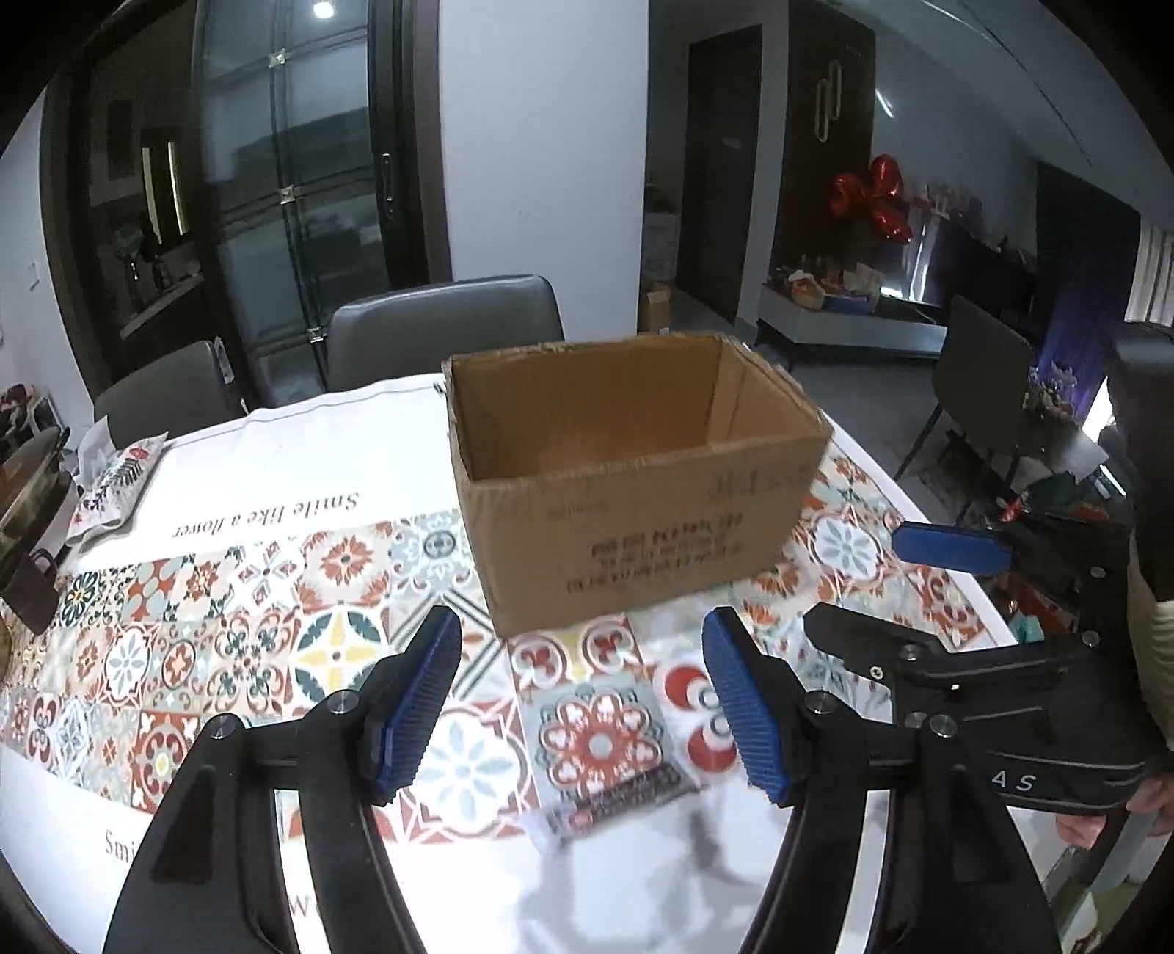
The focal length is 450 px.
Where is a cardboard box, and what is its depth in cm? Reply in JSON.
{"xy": [646, 468], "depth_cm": 22.9}
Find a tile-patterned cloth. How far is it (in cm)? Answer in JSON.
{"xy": [254, 630], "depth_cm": 30.6}
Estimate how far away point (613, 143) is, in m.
1.019
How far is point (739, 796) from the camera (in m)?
0.229
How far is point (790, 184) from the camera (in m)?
1.812
